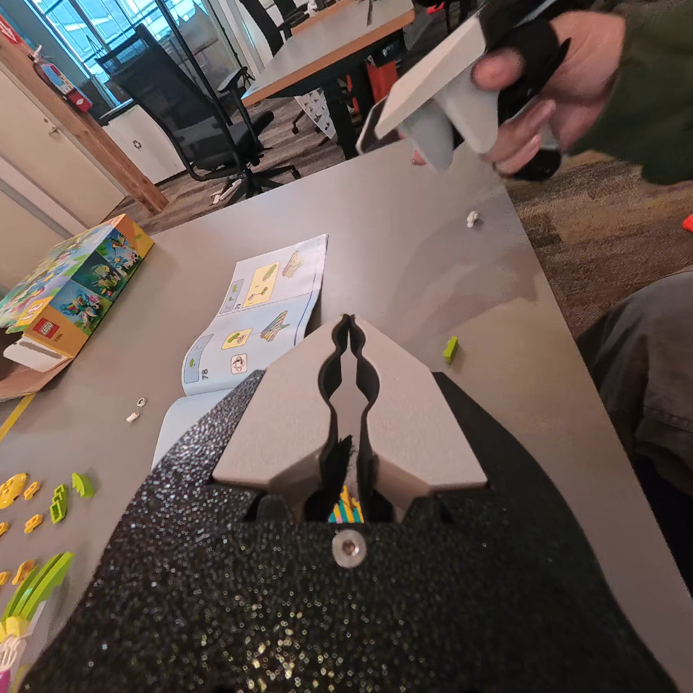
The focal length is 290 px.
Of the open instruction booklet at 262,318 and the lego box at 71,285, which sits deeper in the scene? For the open instruction booklet at 262,318 versus the lego box at 71,285, the deeper object is the lego box.
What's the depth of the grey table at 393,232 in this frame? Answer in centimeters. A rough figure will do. The grey table at 393,232 has a depth from the camera of 29 centimeters.
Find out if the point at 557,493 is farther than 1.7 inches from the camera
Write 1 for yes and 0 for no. 1
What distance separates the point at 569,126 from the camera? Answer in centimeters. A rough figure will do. The point at 569,126 has a depth from the camera of 20 centimeters.
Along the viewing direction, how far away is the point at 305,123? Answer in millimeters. From where the picture was taken, the point at 305,123 is about 3036 millimeters away.
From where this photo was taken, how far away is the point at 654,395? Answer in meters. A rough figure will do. The camera is separated from the point at 654,395 by 0.26 meters.
